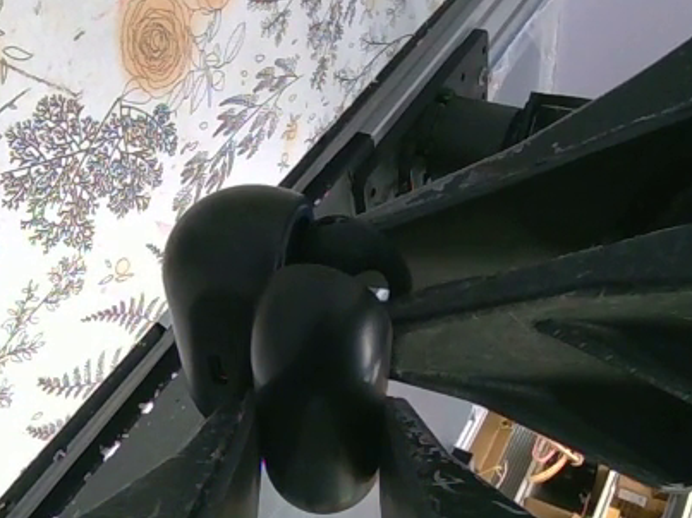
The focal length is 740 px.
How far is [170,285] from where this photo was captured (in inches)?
5.10

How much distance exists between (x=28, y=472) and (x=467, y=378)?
0.215m

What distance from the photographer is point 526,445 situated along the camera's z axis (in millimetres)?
3993

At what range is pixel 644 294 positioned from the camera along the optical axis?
0.379 ft

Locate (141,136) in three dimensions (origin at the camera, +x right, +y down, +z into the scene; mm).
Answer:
(-81, -48, 294)

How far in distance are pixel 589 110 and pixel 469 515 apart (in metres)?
0.086

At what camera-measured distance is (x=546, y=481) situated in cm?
408.7

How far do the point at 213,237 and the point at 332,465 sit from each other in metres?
0.045

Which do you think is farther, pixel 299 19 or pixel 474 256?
pixel 299 19

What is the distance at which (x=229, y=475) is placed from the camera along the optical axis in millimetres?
96

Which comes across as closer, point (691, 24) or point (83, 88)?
point (83, 88)

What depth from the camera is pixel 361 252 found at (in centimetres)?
13.1

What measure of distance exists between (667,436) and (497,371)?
0.038m

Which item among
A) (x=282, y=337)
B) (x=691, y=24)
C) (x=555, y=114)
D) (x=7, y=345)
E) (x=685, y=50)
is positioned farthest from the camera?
(x=691, y=24)

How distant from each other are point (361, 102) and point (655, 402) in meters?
0.333

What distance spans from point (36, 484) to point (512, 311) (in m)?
0.240

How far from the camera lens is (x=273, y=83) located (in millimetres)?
365

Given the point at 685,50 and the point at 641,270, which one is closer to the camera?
the point at 641,270

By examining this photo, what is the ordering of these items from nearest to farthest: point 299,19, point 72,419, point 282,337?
point 282,337 → point 72,419 → point 299,19

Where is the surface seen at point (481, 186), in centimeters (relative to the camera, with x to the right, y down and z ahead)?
(2.5, -1.3, 13.8)

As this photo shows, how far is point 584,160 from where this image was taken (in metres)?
0.134

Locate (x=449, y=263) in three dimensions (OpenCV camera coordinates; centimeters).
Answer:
(2.1, 0.1, 15.0)

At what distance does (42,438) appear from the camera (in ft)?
0.935
